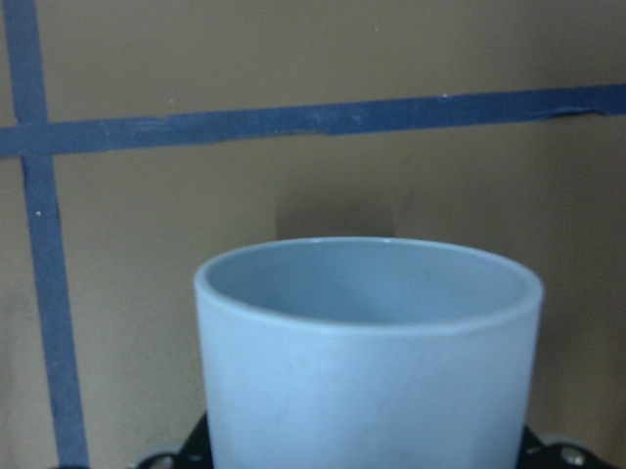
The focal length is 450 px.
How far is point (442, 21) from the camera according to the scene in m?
0.147

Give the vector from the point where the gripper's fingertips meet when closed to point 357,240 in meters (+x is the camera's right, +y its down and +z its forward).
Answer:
(0.002, -0.056, -0.014)

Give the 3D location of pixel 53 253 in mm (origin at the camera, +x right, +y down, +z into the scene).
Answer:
(-85, 6, 148)

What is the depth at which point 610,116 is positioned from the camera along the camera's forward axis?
0.152 m

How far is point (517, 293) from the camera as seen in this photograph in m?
0.137

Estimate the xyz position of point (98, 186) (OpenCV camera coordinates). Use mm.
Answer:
(-70, -16, 147)

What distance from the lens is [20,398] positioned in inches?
5.93

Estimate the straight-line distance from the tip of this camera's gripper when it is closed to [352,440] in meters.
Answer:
0.071

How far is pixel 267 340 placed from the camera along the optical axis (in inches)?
3.89

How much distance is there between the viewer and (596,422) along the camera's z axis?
0.521 feet

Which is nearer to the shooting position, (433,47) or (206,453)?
(206,453)

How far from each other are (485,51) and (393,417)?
4.70 inches

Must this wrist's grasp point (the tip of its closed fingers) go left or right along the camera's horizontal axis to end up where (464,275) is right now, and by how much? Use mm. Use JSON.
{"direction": "right", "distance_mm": 35}

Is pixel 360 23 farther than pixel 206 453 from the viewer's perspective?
Yes

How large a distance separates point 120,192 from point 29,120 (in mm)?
36

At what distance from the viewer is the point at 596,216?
154mm

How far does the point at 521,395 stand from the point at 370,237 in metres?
0.063

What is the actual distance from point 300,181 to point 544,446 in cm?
9.9

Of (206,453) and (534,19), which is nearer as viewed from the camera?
(206,453)

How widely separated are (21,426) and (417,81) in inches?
6.88

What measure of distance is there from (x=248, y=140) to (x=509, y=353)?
98mm

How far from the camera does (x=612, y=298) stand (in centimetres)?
15.6

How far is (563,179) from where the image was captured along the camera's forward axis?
153mm

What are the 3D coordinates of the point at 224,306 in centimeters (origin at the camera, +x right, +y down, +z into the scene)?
(-2.2, 1.7, 10.9)
